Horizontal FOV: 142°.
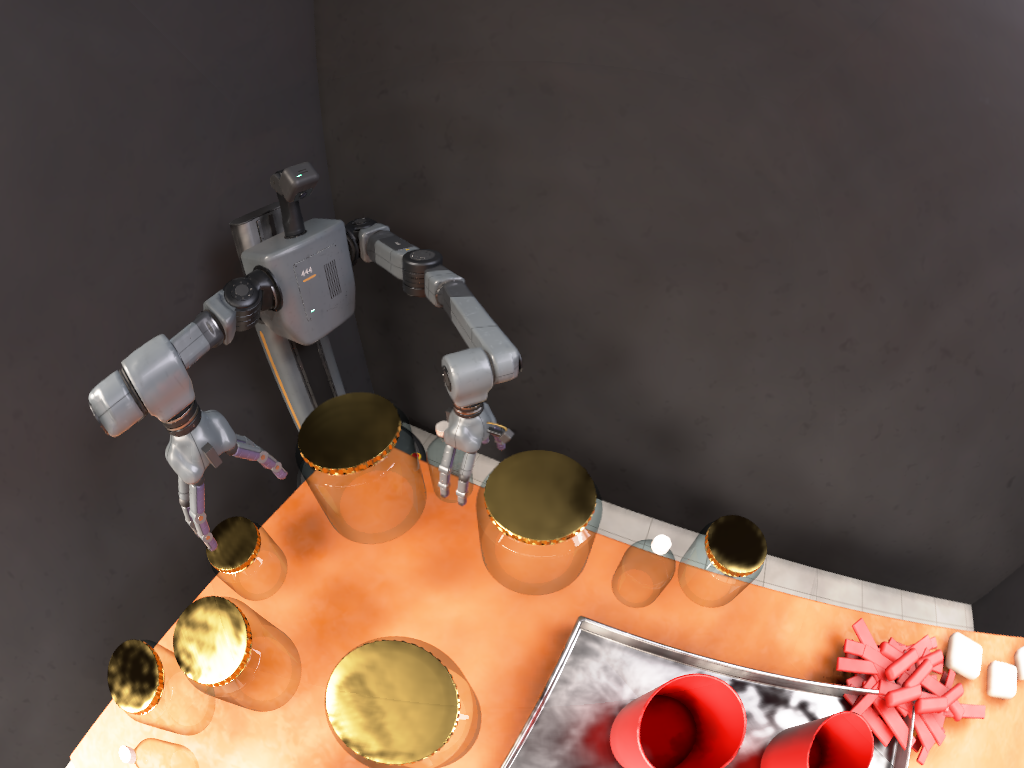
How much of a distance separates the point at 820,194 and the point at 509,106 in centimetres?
88.6

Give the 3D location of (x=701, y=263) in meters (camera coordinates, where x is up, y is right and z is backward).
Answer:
(0.337, 0.531, -1.036)

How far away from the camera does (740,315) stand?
1062 mm

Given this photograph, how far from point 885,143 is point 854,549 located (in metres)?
1.609

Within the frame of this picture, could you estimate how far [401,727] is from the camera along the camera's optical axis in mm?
391

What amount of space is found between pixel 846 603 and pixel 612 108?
219.7 cm

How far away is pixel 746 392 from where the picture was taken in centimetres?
118.7

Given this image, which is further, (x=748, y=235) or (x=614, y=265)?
(x=614, y=265)

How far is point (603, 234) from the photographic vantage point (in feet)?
3.699

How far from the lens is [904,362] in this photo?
0.837m

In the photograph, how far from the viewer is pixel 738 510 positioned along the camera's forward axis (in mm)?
1479

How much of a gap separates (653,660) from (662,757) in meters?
0.202

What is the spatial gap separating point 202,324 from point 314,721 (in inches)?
34.51

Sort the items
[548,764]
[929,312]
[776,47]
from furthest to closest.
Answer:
[929,312] → [776,47] → [548,764]

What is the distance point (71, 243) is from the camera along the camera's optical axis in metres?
0.621

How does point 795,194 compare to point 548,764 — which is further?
point 795,194

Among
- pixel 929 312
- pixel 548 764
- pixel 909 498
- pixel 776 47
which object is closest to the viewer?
pixel 548 764

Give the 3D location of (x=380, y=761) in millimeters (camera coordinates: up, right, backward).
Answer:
(-482, -168, -349)

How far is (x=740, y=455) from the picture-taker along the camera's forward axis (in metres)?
1.331

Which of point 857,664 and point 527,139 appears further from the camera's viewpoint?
point 527,139

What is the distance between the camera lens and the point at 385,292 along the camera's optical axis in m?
1.692

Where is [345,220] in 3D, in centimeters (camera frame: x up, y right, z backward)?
(69.1, -70.4, -155.1)

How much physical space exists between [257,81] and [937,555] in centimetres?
338.2
